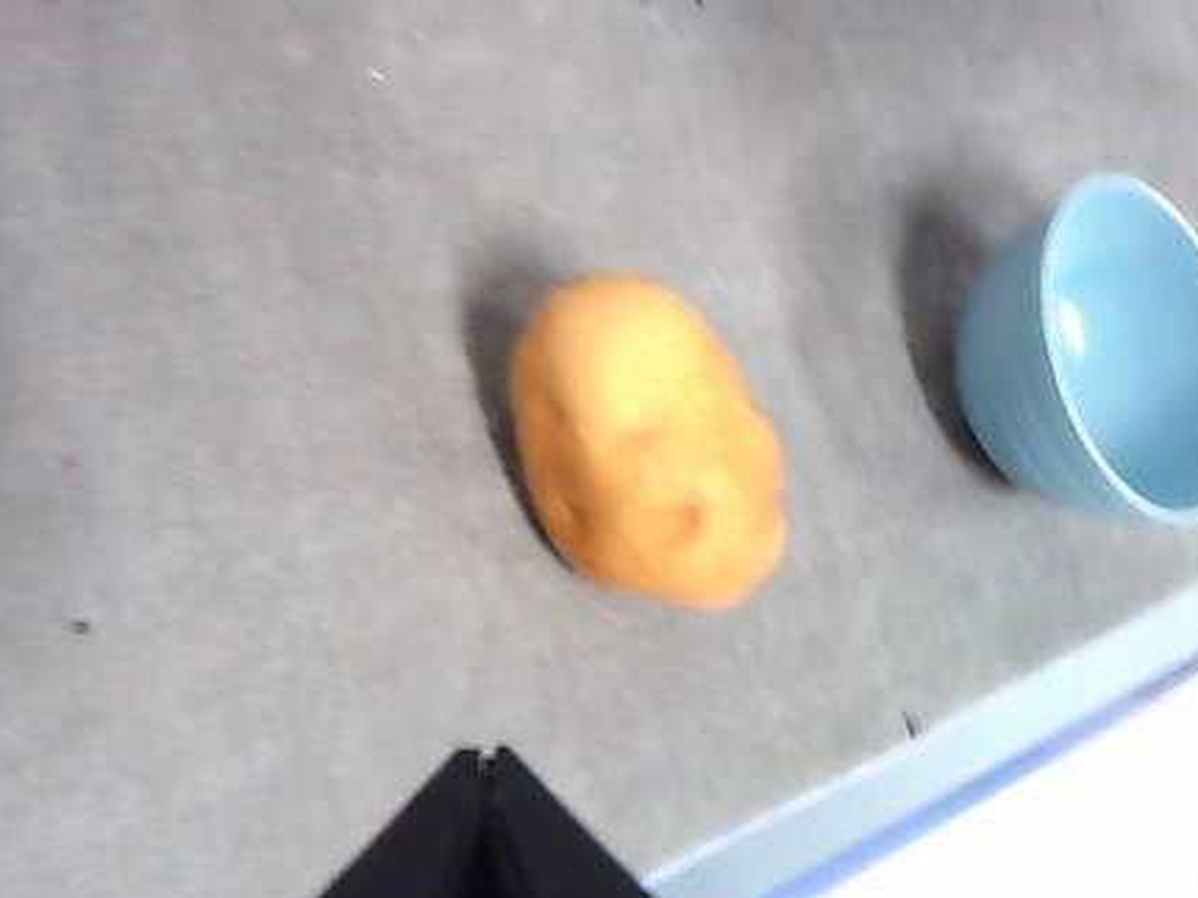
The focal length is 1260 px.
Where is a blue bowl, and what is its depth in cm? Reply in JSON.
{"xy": [1102, 360], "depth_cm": 48.9}
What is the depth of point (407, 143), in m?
0.343
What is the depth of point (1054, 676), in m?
0.464
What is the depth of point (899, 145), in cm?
46.1
